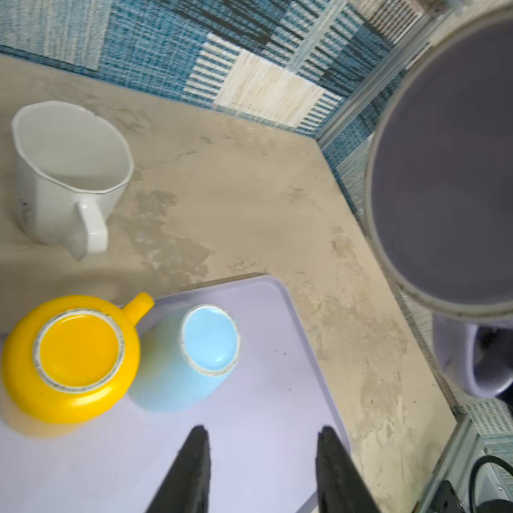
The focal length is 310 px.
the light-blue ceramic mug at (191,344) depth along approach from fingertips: 13 centimeters.
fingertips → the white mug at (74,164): 31 centimeters.
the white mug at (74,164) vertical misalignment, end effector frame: Up 4 centimeters.
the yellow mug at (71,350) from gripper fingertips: 17 centimeters.
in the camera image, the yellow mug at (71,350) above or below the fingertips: Above.
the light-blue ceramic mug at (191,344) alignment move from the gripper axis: Left 6 centimeters; down 7 centimeters.
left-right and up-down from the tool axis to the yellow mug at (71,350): Left 13 centimeters; down 5 centimeters.
